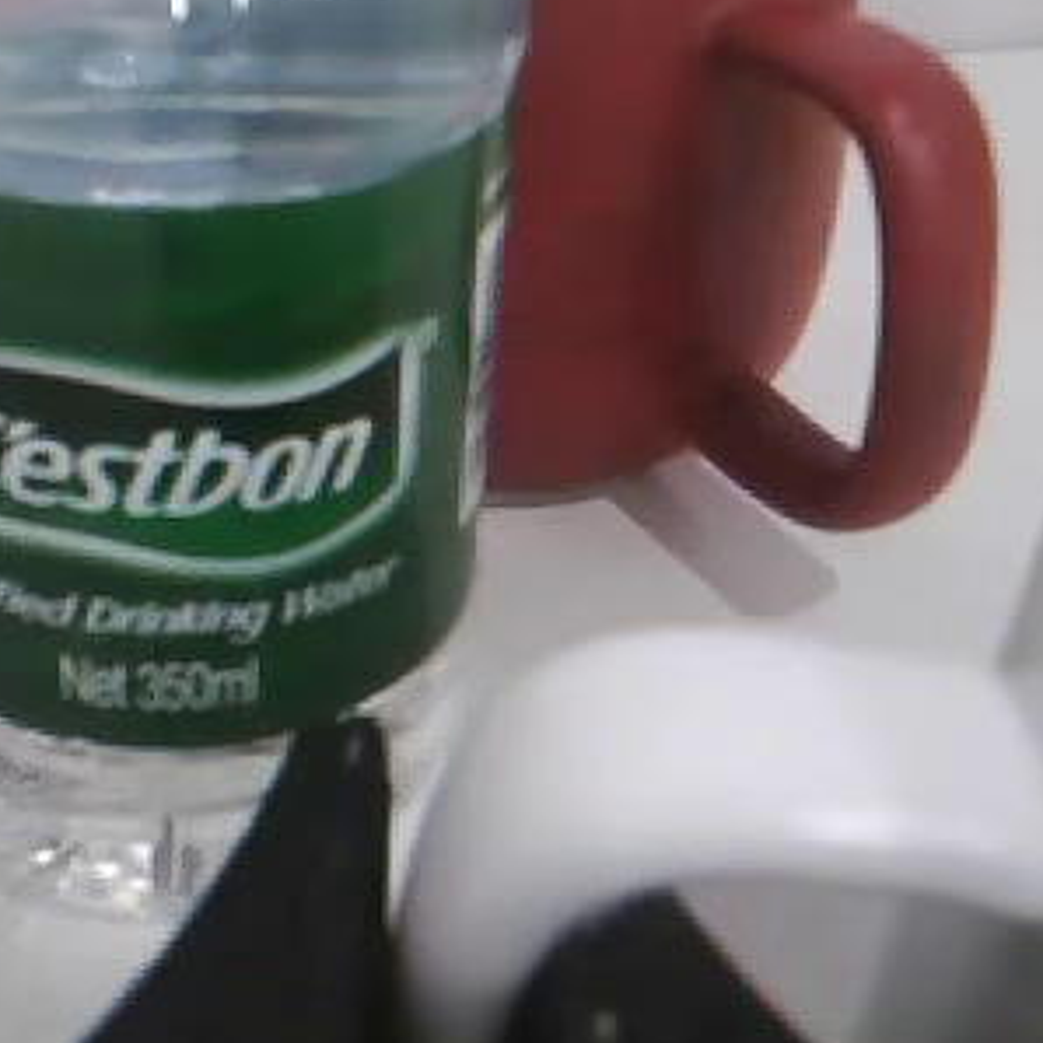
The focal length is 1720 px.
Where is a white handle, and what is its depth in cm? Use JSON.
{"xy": [652, 761], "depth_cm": 8.1}
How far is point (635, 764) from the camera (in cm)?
8.2
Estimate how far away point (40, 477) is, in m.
0.134
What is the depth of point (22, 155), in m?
0.120
